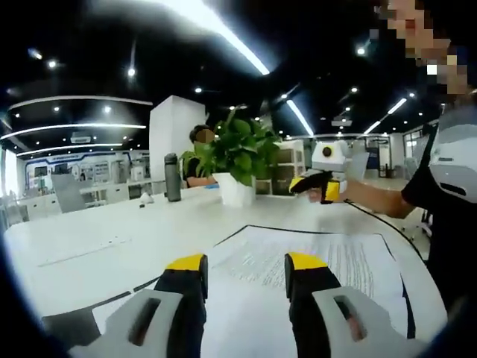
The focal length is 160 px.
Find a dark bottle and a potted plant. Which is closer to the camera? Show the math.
Dark bottle: pixel (171, 167), depth ≈ 69.3 cm
Potted plant: pixel (241, 156), depth ≈ 47.9 cm
Compare the depths: 47.9 < 69.3
Closer: potted plant
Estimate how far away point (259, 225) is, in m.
0.375
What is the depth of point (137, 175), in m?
2.826
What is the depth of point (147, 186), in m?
2.944
